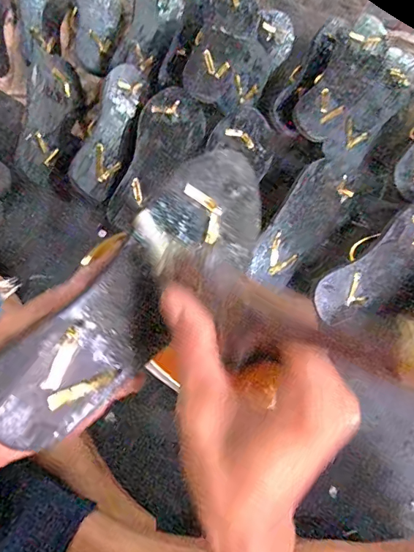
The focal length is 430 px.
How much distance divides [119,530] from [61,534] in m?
0.055

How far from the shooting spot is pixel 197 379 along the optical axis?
0.732 feet

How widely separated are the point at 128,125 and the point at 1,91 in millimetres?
268

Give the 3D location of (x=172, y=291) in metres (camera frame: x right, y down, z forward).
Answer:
(-0.018, 0.008, 0.231)

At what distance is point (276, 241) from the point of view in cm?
59.5

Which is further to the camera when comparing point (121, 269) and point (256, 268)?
point (256, 268)

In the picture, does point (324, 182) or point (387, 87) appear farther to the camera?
point (387, 87)

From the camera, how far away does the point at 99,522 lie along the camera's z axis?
0.424m

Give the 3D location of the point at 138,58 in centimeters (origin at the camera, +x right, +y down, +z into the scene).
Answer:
(-11.9, -37.8, 75.1)

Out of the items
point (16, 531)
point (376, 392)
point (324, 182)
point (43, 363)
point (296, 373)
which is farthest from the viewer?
point (324, 182)

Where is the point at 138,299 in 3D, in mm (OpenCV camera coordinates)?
(-45, 16, 282)

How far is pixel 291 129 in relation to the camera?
0.669m

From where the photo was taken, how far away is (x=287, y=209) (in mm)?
603

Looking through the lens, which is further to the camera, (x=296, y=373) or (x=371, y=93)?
(x=371, y=93)

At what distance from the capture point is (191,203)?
295 millimetres

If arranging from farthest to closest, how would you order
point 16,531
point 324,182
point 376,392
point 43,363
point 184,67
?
point 184,67
point 324,182
point 376,392
point 16,531
point 43,363

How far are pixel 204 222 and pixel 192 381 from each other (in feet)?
0.398

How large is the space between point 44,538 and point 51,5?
0.848m

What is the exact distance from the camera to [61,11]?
806mm

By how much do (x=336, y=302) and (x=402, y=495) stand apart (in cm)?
24.0

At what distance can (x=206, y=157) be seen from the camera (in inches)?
12.15

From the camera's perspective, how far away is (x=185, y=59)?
714mm

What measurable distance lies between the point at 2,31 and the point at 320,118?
608mm
